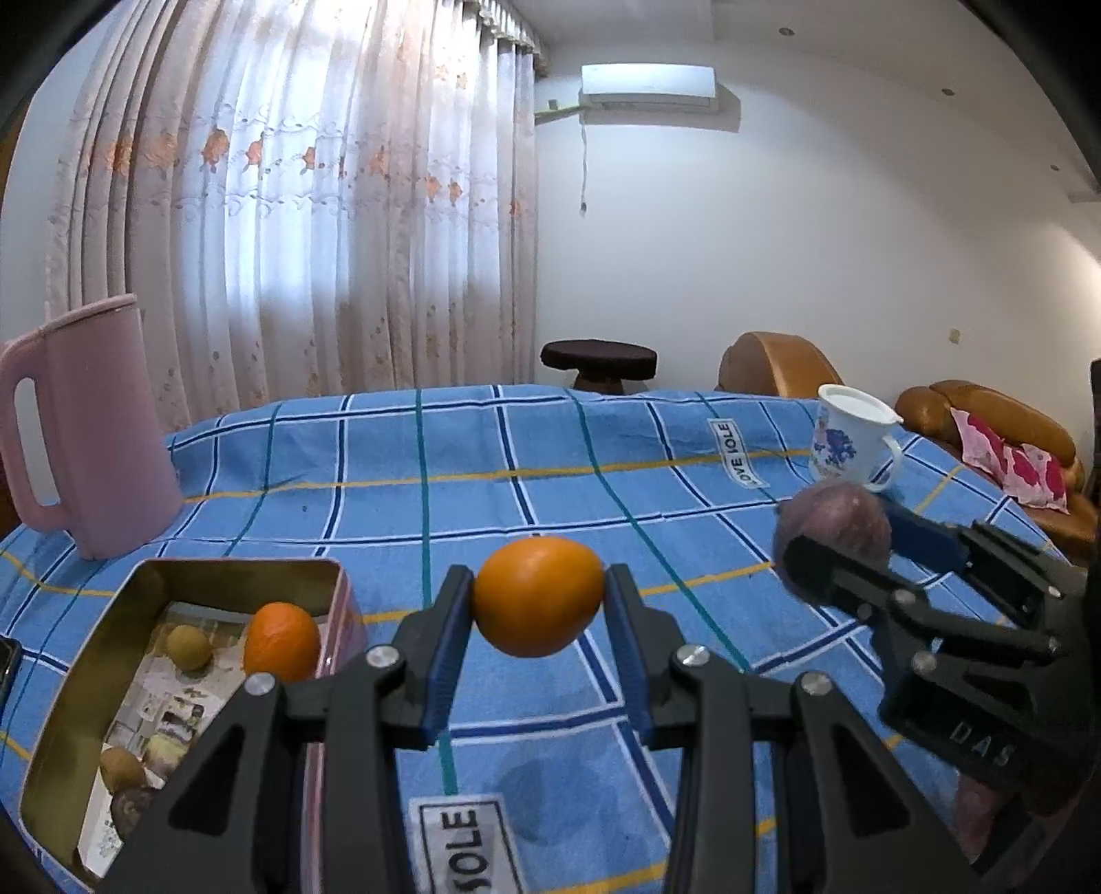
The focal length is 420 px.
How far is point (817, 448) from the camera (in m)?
0.385
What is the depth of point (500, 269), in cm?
199.7
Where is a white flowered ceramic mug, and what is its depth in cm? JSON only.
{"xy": [854, 423], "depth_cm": 33.0}
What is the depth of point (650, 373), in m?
2.062
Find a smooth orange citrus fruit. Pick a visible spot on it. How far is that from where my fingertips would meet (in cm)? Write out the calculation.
Where the fingertips would meet: pixel (537, 579), depth ≈ 13.1 cm
Smooth orange citrus fruit: pixel (541, 588), depth ≈ 10.6 cm
Forward = object depth - fingertip depth = 10.6 - 13.1 = -2.5 cm
Right of the fingertips ≈ 0.1 cm
Down from the fingertips ≈ -0.4 cm
Straight-line distance = sqrt(forward^2 + right^2 + down^2) = sqrt((-2.5)^2 + 0.1^2 + (-0.4)^2) = 2.5 cm
